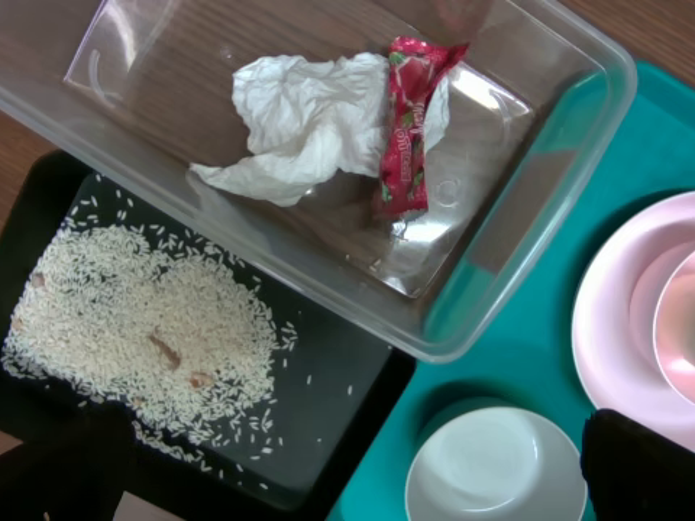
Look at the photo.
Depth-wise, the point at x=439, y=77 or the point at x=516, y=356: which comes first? The point at x=439, y=77 is in front.
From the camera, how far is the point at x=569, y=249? About 331 mm.
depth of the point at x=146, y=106 It's 324 mm away.
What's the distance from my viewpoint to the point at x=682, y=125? The depth is 319 mm.
